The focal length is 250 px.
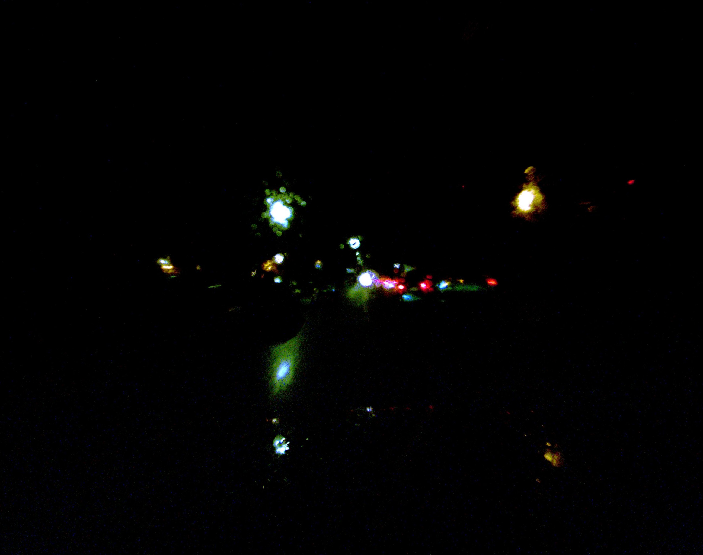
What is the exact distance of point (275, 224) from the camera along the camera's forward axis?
192 ft

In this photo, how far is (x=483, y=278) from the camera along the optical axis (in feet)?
71.9

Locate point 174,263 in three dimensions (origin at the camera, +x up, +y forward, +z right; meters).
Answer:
(3.98, 58.75, -42.51)

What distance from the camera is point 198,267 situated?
59.0 m

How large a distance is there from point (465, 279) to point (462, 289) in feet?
5.58

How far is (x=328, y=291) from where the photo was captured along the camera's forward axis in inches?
958

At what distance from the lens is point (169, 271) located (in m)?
59.0

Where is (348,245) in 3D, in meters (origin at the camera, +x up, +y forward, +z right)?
(7.65, 54.76, -1.03)

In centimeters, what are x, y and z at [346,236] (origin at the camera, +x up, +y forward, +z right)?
(1000, 5659, -144)

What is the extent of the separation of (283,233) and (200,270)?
22147 mm

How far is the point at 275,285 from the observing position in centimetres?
932

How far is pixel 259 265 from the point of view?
5742 centimetres

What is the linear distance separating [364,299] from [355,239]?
39.2 metres

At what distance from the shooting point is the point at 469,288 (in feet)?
72.3

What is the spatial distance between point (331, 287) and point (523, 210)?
23893 mm

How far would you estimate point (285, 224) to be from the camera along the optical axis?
59000 mm
